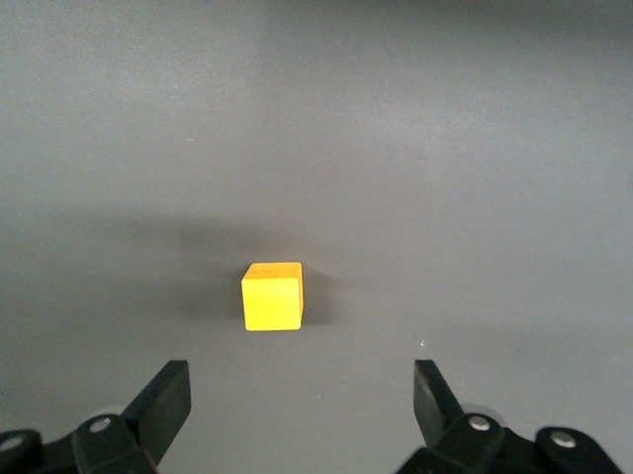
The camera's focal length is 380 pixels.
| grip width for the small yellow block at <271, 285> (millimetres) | 52 |
